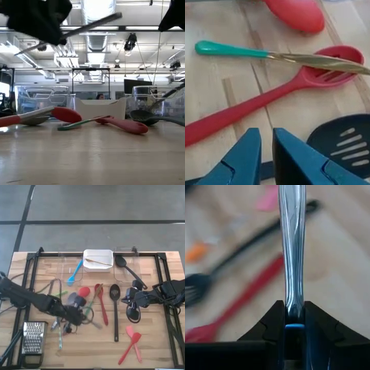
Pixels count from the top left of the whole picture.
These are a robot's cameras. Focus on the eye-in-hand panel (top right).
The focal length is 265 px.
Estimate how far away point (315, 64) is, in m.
0.331
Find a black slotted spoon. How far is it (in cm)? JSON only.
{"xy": [355, 143], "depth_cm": 29.9}
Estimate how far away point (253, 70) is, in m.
0.349
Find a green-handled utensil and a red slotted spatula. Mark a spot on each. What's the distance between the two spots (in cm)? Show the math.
Green-handled utensil: at (270, 55), depth ≈ 34.7 cm
Red slotted spatula: at (262, 99), depth ≈ 31.9 cm
Difference across the image ≈ 5.8 cm
Depth difference = 34.7 - 31.9 = 2.8 cm
Distance = √(difference across the image² + depth difference²) = √(5.8² + 2.8²) = 6.4 cm
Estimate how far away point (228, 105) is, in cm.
32.9
